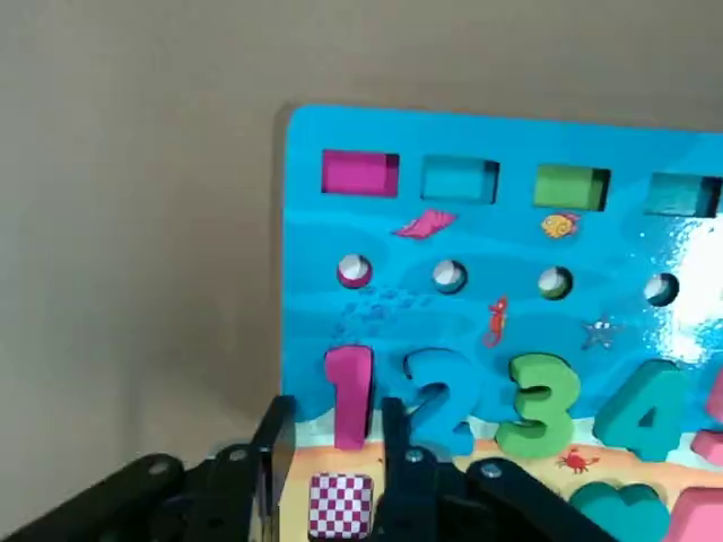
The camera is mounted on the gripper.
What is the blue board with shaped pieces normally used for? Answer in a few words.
Teaching children numbers and shapes

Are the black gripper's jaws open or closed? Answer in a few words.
They are open

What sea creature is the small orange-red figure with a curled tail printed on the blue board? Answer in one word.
Seahorse

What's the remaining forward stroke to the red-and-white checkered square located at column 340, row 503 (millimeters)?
9 mm.

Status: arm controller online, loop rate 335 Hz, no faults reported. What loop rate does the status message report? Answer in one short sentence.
The reported loop rate is 335 Hz.

